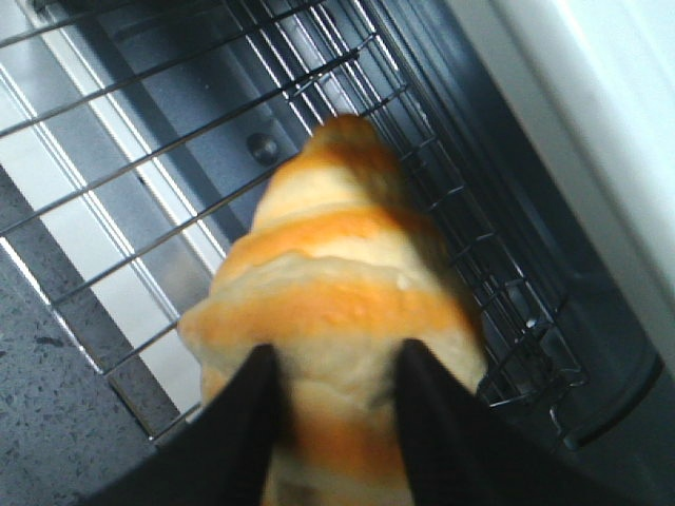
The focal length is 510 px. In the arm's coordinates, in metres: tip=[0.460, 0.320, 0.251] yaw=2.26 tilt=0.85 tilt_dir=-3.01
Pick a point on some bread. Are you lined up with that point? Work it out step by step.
Bread: pixel (339, 274)
Going straight down, the gripper lands at: (344, 382)
Offset right in the picture ≈ -0.002 m
Offset up in the picture ≈ 0.024 m
Picture right, in the arm's axes = (cos(yaw), sin(yaw)) = (cos(2.26), sin(2.26)) = (-0.636, 0.772)
Picture up, in the arm's axes = (-sin(yaw), cos(yaw)) = (-0.772, -0.636)
Move = offset right · picture right + offset up · picture up = -0.002 · (-0.636, 0.772) + 0.024 · (-0.772, -0.636) = (-0.017, -0.017) m
New position = tip + move = (0.460, 0.320) + (-0.017, -0.017) = (0.443, 0.303) m
Length of the move = √((-0.017)² + (-0.017)²) = 0.024 m
Lined up (within 0.02 m)? 0.024 ≥ 0.02, so no
